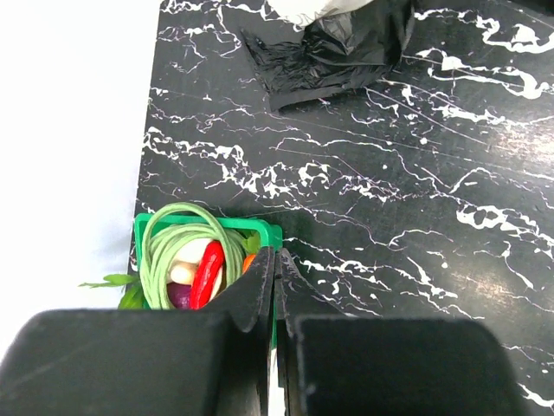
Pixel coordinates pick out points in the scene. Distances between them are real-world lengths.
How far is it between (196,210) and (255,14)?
0.274m

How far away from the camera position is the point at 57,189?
0.498m

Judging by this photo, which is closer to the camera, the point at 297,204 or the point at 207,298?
the point at 207,298

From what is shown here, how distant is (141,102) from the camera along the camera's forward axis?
1.856 feet

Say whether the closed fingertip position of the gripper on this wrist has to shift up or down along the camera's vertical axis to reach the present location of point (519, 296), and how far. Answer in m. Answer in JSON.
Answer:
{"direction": "down", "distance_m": 0.066}

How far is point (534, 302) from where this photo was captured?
329mm

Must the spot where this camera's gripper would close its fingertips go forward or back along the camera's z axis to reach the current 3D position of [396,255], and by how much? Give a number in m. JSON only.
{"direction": "forward", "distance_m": 0.241}

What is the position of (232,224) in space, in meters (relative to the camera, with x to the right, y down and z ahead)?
(-0.058, 0.017, 0.427)

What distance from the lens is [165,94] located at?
1.800 ft

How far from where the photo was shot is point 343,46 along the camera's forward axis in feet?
1.174

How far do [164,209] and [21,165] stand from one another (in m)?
0.205

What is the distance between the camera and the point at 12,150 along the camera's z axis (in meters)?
0.435

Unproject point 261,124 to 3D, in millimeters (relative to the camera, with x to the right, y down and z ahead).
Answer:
(-23, -119, 464)

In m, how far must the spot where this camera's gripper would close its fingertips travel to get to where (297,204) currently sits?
0.303

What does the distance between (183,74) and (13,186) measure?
28.6 centimetres

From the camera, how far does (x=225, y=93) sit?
489 millimetres

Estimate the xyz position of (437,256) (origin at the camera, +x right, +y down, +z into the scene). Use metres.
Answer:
(0.175, 0.049, 0.369)

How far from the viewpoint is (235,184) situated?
497mm

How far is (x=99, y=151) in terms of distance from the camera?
0.532 meters

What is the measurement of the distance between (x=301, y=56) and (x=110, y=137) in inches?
13.05

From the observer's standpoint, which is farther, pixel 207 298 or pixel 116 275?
pixel 116 275

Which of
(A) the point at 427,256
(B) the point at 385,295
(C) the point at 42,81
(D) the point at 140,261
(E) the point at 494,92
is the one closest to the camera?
(E) the point at 494,92

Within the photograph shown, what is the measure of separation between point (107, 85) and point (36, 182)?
17.6 centimetres

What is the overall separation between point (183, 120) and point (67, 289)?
1.117 feet

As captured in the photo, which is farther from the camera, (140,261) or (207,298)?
(140,261)

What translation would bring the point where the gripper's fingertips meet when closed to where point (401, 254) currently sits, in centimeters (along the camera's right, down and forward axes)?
(14.4, 3.0, 23.9)

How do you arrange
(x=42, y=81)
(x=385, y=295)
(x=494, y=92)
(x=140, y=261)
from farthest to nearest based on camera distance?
(x=140, y=261) > (x=42, y=81) > (x=385, y=295) > (x=494, y=92)
